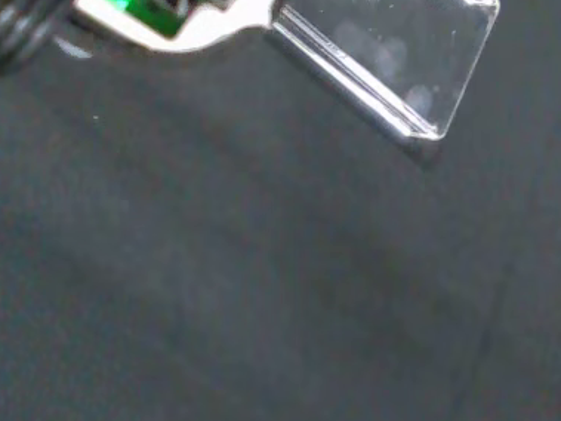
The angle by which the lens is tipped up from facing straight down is 35°.
